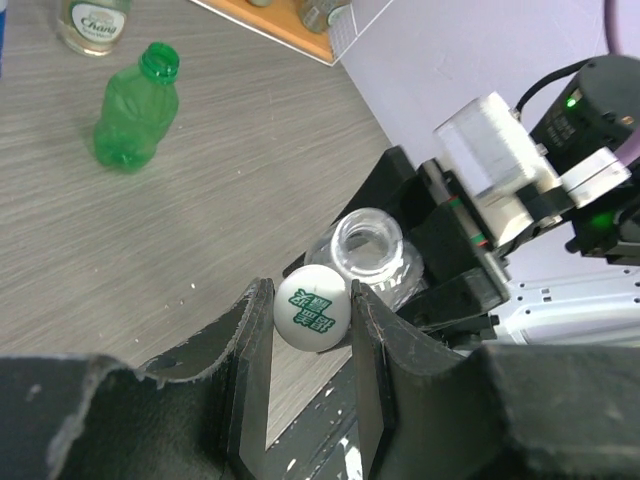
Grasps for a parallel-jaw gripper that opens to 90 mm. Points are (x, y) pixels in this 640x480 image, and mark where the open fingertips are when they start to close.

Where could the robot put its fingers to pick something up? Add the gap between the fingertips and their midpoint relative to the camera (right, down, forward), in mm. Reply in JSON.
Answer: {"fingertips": [[104, 53], [191, 109]], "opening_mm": 79, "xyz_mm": [-147, -138, 336]}

